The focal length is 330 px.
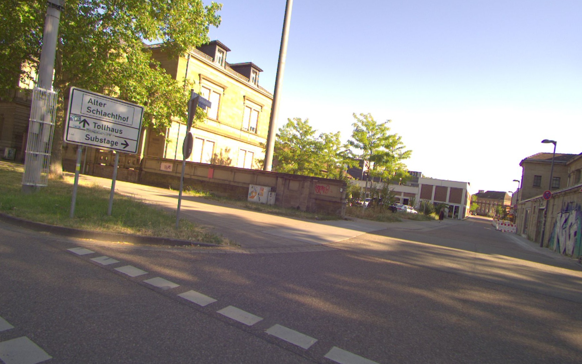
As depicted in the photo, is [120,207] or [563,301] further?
[120,207]

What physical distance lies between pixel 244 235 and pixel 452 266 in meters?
4.99

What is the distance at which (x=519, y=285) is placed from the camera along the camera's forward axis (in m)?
6.46

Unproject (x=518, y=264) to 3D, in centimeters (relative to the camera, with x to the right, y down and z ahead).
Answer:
(591, 207, 840)

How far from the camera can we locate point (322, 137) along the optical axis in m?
24.1

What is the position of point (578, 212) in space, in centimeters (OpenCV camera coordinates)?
(1289, 132, 1450)

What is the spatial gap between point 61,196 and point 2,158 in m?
27.7

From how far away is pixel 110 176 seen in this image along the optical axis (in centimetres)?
2309

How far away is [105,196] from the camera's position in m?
12.4

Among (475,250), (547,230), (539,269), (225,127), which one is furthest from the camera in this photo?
(225,127)

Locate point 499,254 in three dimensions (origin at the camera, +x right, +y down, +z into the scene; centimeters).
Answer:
(628, 209, 972)

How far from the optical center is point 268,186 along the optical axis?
1641 cm

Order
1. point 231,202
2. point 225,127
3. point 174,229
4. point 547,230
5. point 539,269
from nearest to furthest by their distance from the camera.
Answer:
point 174,229 < point 539,269 < point 231,202 < point 547,230 < point 225,127

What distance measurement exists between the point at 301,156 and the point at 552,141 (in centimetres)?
1578

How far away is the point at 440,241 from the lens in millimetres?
11014

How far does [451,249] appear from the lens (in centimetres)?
951

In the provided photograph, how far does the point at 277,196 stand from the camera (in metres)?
16.2

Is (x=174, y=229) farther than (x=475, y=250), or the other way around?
(x=475, y=250)

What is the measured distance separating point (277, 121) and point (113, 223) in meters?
11.8

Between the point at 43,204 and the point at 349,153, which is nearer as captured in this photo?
the point at 43,204

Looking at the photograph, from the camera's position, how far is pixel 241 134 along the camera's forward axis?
29.7m

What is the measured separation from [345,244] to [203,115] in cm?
1124

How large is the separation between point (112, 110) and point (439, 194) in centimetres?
6215
